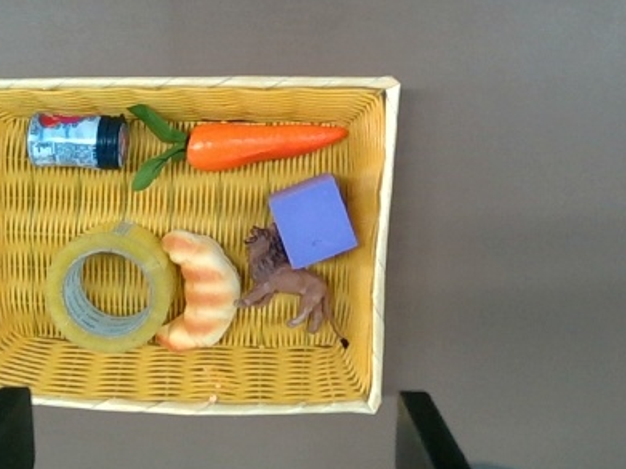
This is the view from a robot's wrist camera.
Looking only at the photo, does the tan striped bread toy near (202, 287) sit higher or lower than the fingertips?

In the photo, the tan striped bread toy near (202, 287) appears higher than the fingertips.

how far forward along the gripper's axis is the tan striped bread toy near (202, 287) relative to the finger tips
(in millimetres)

About 388mm along the axis.

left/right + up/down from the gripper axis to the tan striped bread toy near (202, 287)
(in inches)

The gripper should go 1.5in left and 3.2in down.

